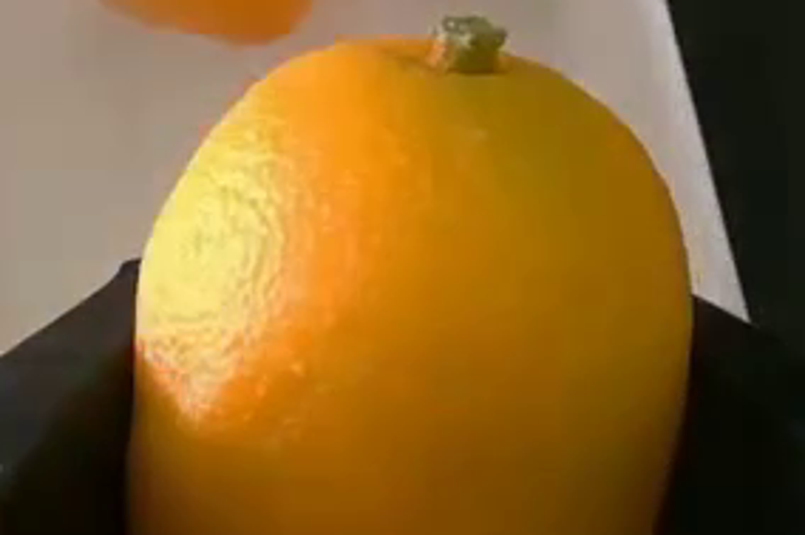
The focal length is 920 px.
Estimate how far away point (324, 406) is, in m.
0.070
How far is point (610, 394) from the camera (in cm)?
7.3
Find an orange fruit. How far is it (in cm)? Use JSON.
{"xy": [418, 301], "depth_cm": 7.0}
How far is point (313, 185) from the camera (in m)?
0.076
